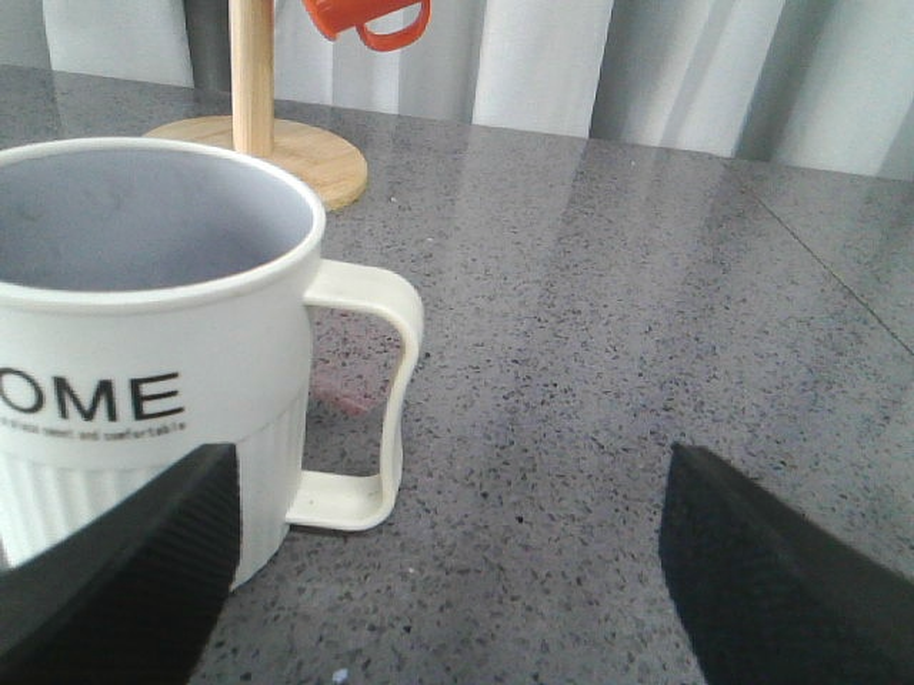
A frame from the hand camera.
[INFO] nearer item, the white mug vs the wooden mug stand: The white mug.
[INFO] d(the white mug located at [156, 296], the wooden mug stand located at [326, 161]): 30.5 centimeters.
